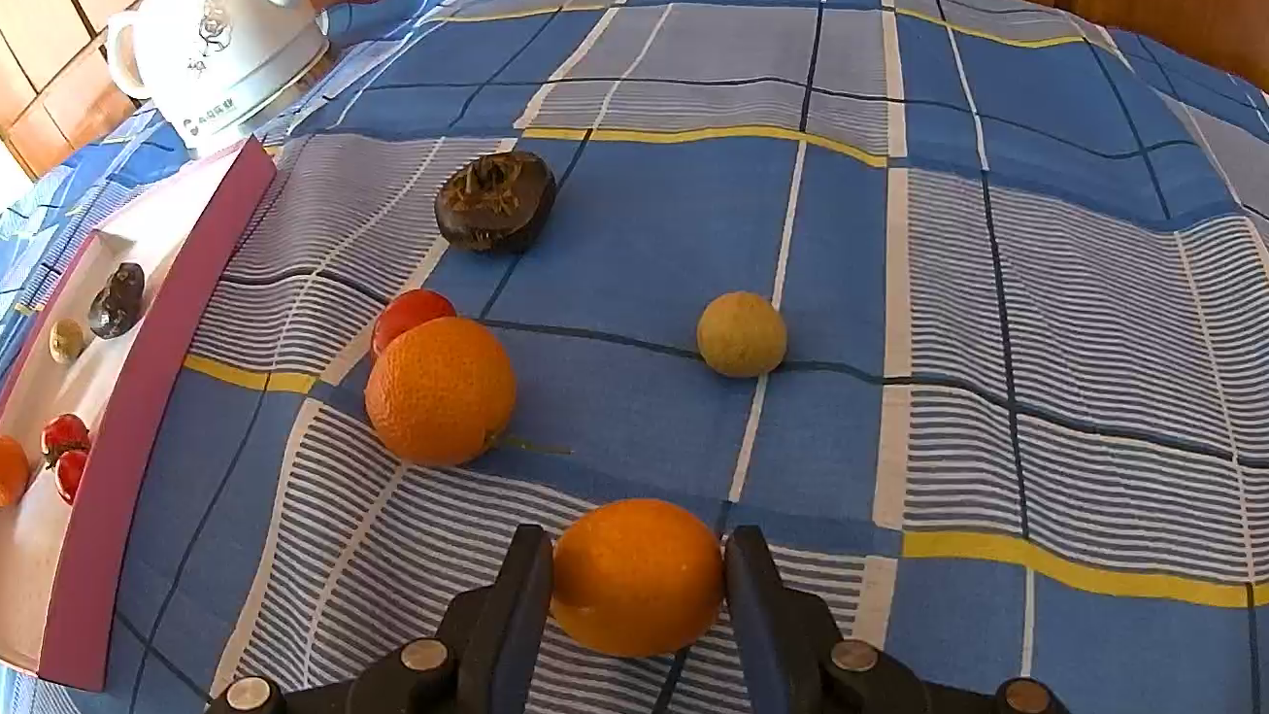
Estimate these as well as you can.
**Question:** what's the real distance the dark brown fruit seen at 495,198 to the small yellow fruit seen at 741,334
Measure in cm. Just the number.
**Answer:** 10.5

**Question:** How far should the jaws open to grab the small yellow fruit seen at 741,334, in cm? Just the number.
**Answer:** 2.5

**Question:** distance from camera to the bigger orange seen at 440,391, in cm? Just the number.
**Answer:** 14.5

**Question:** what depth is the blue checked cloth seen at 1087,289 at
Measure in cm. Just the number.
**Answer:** 16.4

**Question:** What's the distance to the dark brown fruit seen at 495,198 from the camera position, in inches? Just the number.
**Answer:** 8.0

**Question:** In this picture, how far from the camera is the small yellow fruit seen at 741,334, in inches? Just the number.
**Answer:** 6.2

